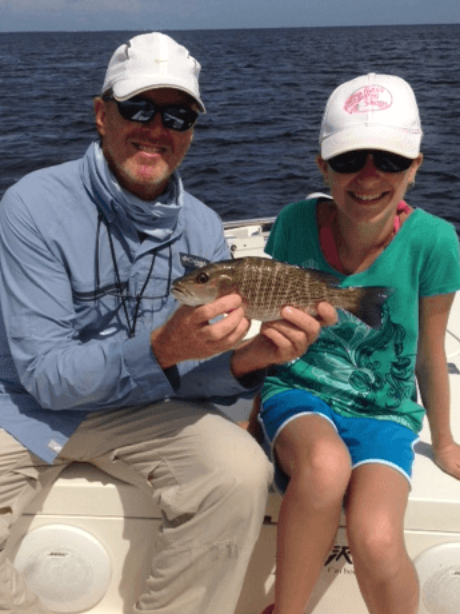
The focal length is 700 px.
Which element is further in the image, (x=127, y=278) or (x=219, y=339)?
(x=127, y=278)

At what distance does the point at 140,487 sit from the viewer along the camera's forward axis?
2.66 m

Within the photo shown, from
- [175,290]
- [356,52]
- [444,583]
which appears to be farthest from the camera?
[356,52]

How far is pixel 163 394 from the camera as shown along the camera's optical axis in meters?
2.47

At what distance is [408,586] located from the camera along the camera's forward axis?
233 centimetres

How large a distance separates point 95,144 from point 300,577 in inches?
69.1

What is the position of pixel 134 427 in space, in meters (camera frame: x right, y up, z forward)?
(-0.36, -0.45, 2.63)

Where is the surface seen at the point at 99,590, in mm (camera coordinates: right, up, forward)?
(-520, -1129, 2775)

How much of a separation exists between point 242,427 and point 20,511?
0.90m

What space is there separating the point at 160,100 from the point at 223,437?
4.12 feet

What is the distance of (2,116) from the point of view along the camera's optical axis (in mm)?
23974

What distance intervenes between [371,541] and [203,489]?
1.90 feet

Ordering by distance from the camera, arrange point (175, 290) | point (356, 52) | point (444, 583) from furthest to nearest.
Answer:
point (356, 52), point (444, 583), point (175, 290)

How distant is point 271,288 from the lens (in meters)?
2.24

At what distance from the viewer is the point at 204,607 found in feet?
7.93

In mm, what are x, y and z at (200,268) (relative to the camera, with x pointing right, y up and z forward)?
(-93, 120, 2226)

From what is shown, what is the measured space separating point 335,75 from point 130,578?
37238mm

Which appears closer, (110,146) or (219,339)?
(219,339)

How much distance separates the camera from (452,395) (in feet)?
10.7

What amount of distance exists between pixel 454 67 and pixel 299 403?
4601cm

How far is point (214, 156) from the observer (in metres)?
18.6

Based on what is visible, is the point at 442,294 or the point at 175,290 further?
the point at 442,294

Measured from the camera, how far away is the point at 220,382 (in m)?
2.67
